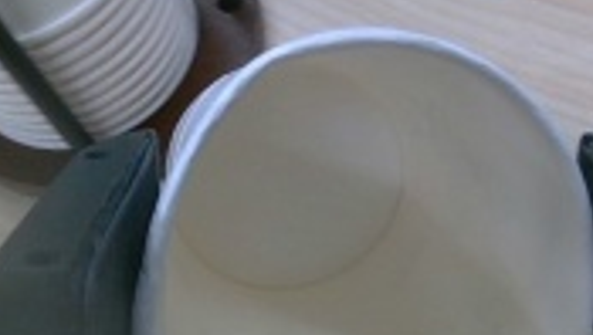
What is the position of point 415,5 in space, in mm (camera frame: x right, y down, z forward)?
(38, -52, 231)

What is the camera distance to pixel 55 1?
0.540 feet

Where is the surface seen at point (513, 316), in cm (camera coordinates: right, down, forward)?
(2.9, 2.0, 10.1)

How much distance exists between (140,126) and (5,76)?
45mm

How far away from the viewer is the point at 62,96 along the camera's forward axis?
18.8 cm

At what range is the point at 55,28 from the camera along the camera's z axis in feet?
0.553

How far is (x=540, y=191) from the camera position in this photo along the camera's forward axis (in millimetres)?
94

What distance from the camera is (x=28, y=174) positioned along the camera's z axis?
0.212m

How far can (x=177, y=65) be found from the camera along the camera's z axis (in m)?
0.212

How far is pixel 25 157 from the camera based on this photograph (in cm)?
21.4

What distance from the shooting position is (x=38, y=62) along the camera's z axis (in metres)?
0.174

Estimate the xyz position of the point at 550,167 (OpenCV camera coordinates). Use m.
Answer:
(0.031, 0.000, 0.091)

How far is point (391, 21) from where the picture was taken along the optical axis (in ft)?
0.753
